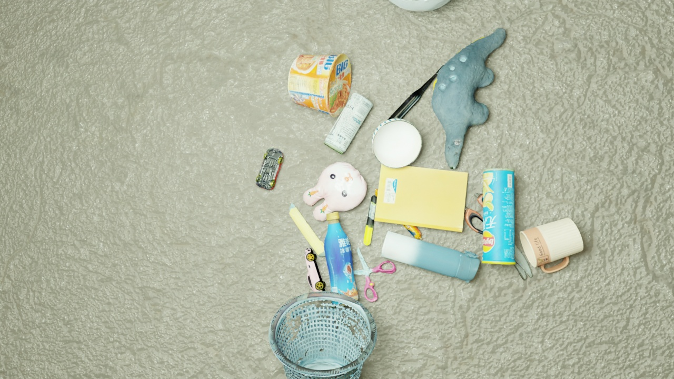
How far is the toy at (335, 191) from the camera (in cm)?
118.2
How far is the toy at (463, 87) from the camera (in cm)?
113.3
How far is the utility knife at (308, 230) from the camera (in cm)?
120.2
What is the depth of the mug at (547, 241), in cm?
106.8
